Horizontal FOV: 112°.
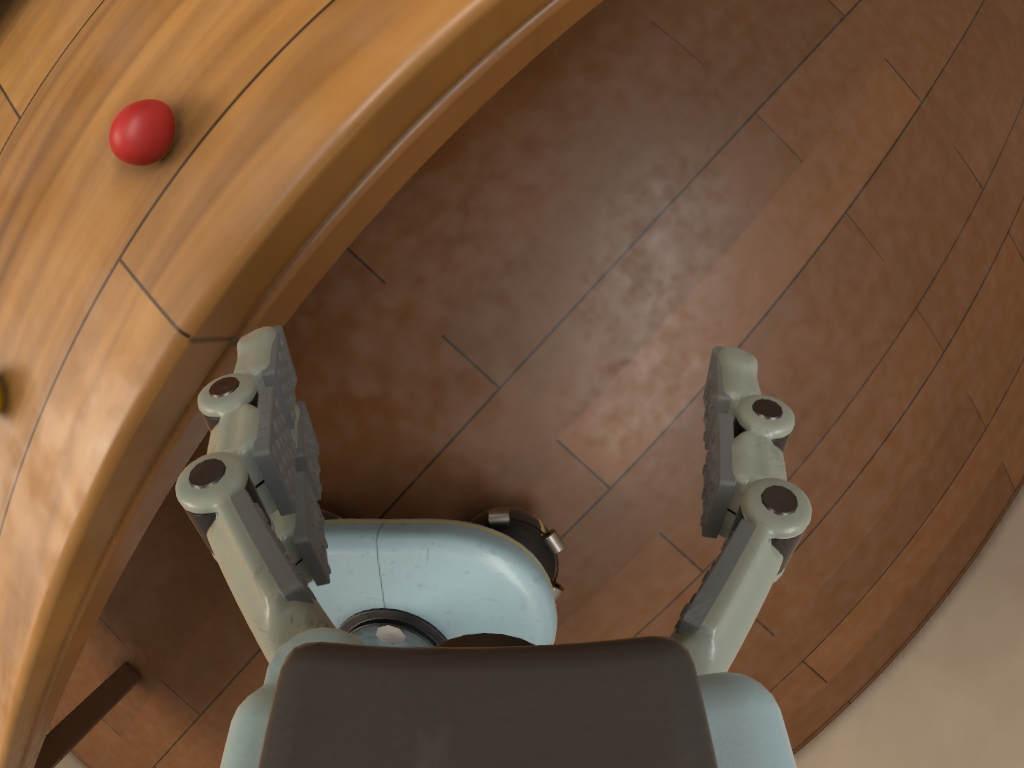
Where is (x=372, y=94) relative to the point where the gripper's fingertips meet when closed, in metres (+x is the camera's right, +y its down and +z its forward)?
(-0.052, -0.112, 0.030)

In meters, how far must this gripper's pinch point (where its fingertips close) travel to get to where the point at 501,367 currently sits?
0.78

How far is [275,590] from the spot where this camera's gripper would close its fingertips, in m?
0.09

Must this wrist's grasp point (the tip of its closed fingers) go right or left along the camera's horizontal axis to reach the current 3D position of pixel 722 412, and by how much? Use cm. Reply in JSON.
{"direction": "right", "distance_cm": 5.5}

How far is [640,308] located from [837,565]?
0.74 meters

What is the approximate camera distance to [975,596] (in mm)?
902

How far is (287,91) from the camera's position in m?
0.17

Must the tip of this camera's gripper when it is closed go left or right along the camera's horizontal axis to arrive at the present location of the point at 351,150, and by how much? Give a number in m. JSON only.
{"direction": "left", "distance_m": 0.062}

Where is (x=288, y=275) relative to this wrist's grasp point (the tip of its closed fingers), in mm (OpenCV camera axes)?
(-101, -50, 78)

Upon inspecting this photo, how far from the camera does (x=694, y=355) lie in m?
0.93

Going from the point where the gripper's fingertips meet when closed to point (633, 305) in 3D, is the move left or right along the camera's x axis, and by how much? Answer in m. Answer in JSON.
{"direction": "right", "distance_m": 0.221}

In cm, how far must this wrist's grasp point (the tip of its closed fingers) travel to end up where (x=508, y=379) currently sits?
78.4

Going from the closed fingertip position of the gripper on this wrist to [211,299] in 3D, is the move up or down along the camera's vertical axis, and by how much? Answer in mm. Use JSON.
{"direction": "up", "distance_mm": 34}

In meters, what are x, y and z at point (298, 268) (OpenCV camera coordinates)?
(-0.099, -0.054, 0.225)

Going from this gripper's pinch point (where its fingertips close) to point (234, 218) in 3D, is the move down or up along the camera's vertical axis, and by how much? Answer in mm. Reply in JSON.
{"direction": "up", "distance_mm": 65}

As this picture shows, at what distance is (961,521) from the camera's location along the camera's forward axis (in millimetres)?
965

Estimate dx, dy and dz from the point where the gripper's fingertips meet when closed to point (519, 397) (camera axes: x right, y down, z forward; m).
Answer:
(0.016, 0.025, 0.787)

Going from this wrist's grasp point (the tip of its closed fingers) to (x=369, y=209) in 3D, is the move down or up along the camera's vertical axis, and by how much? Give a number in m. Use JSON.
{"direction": "up", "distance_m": 0.085}

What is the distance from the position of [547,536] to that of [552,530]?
0.052 feet

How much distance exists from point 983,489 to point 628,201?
3.931ft
